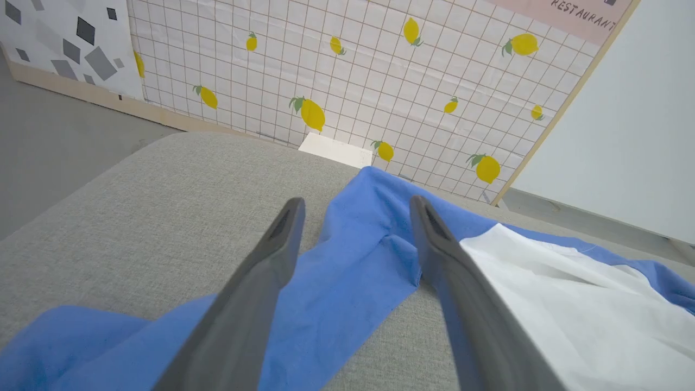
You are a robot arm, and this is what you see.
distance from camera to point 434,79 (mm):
736
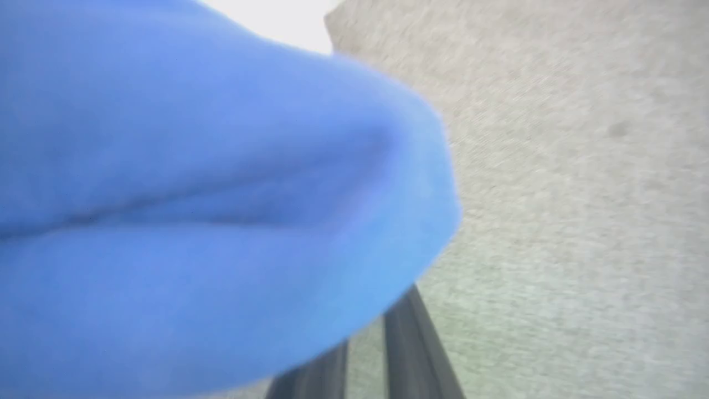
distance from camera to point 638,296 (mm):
105
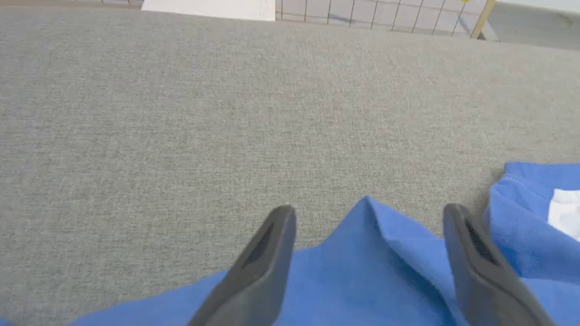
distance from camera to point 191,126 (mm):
232
